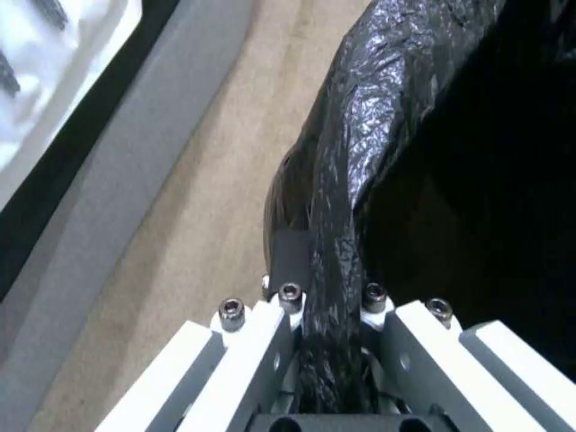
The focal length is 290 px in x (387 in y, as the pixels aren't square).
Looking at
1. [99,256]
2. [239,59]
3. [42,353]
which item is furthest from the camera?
[239,59]

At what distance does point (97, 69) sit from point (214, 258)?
28.3cm

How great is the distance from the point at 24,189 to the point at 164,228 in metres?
0.264

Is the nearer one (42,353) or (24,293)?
(24,293)

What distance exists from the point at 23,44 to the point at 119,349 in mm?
360

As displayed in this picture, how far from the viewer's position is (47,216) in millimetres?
357

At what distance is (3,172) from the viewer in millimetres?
258

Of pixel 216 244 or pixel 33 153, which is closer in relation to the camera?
pixel 33 153

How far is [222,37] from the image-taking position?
0.687 metres

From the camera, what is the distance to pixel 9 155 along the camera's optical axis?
0.260 m

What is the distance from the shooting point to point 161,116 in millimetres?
550

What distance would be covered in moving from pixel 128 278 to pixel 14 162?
0.962 feet

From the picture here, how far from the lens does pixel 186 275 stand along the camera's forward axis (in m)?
0.527

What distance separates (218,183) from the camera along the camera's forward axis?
60.7cm

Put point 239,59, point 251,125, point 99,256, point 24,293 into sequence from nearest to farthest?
1. point 24,293
2. point 99,256
3. point 251,125
4. point 239,59

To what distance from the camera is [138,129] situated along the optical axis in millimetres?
501

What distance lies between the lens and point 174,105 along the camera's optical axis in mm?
577

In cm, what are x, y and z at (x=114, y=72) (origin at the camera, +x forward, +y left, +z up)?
(40.4, 24.3, 15.1)

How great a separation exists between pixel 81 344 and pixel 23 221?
0.232 metres

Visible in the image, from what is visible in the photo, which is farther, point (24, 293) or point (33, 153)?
point (24, 293)

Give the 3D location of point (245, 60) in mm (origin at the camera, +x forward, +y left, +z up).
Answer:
(766, 118, 310)

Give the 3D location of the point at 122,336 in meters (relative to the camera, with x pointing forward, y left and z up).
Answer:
(0.489, 0.283, -0.150)

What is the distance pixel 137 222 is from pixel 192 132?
198mm
